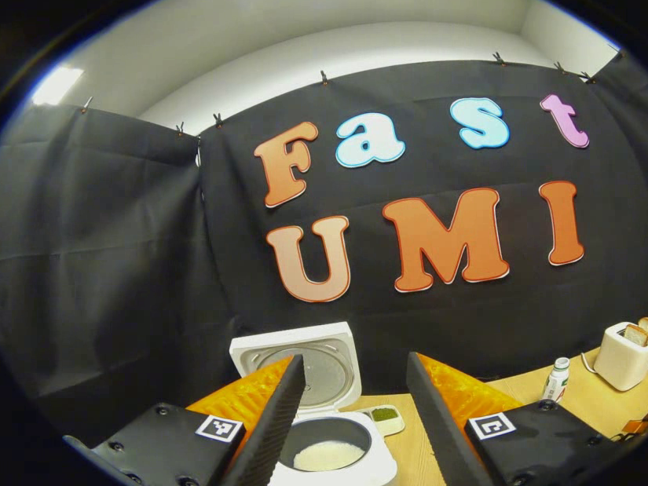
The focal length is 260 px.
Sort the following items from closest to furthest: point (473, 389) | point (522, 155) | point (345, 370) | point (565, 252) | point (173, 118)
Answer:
point (473, 389)
point (345, 370)
point (565, 252)
point (522, 155)
point (173, 118)

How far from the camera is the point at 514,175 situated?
603mm

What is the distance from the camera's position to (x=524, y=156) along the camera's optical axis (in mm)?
584

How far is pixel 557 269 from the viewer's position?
536mm

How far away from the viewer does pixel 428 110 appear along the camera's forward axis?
714 millimetres

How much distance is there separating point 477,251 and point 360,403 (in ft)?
2.211

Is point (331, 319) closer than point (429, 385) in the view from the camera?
No

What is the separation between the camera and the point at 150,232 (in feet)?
2.543

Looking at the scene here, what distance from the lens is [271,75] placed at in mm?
1030

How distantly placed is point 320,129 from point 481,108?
0.608 metres

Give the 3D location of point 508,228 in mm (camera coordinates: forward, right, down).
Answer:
(613, 556, -58)

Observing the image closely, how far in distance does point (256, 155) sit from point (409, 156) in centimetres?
62.7

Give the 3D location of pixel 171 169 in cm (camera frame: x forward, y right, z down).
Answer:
(95.4, -70.4, -38.2)

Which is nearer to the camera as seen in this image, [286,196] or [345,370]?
[345,370]

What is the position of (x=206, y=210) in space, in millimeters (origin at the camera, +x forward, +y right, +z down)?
(1085, -553, -179)

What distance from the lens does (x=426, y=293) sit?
71.8 centimetres

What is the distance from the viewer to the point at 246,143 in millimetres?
1022

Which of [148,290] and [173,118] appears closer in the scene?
[148,290]

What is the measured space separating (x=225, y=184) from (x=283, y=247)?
46.2 cm

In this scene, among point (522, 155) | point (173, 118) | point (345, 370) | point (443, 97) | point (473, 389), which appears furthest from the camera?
point (173, 118)

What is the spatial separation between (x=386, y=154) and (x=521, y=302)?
710mm

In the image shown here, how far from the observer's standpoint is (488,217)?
25.09 inches

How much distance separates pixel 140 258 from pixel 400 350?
3.168ft
